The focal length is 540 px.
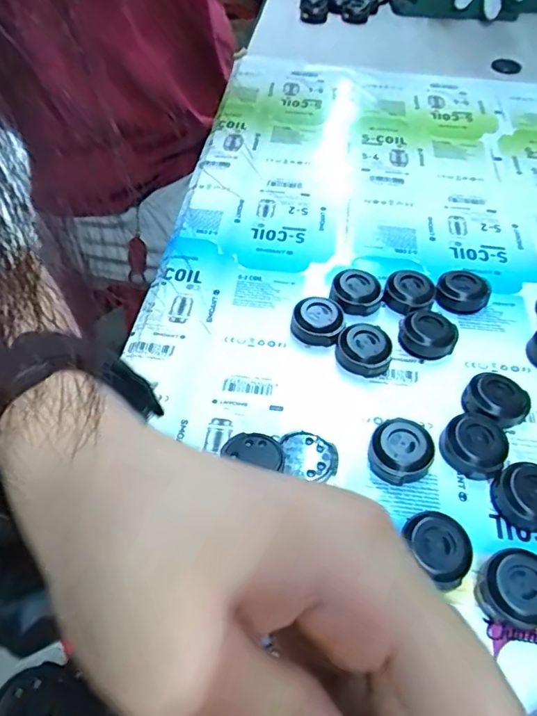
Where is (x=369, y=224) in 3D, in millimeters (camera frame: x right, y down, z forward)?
(72, -96, 387)

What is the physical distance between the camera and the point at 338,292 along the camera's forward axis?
32.4 cm

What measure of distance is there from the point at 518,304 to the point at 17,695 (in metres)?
0.32

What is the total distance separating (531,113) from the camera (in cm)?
51.0

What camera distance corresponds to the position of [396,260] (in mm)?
361

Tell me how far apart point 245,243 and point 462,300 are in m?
0.15

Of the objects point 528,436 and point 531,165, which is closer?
point 528,436

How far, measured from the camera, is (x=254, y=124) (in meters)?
0.47

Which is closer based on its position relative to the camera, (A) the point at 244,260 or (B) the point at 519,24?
(A) the point at 244,260

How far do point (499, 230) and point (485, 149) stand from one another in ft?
0.40

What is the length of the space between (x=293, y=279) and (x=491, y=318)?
124mm

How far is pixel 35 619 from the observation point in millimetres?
169

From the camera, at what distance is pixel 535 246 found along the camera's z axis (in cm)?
37.7

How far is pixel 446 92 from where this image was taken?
0.53 metres

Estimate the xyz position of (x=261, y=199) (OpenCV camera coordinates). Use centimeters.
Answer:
(-0.5, -11.6, 39.8)

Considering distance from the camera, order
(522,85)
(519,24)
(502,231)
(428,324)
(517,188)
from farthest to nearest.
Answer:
1. (519,24)
2. (522,85)
3. (517,188)
4. (502,231)
5. (428,324)

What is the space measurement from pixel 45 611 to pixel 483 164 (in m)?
0.44

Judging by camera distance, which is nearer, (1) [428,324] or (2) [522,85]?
(1) [428,324]

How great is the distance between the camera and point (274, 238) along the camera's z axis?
14.66 inches

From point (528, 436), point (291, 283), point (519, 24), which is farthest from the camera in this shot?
point (519, 24)

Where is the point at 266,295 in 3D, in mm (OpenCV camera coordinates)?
(-1, -39, 336)

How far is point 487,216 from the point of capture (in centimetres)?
39.5

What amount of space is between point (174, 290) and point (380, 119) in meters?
0.28
